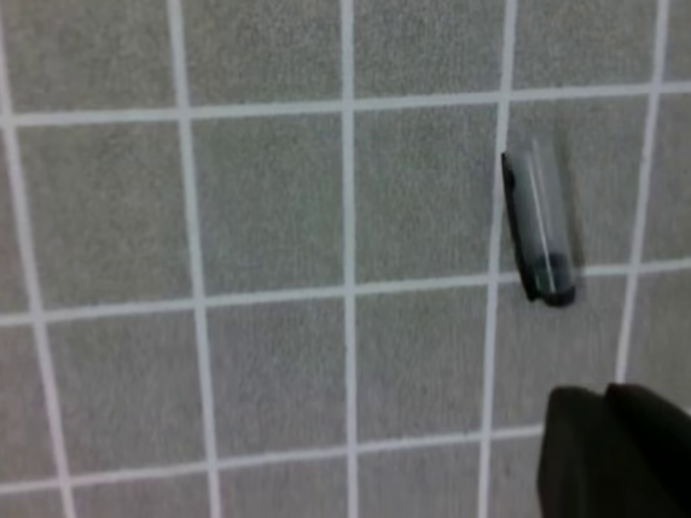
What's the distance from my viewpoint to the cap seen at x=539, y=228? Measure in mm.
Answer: Roughly 186 mm.
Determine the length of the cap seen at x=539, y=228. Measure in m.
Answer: Roughly 0.04 m.
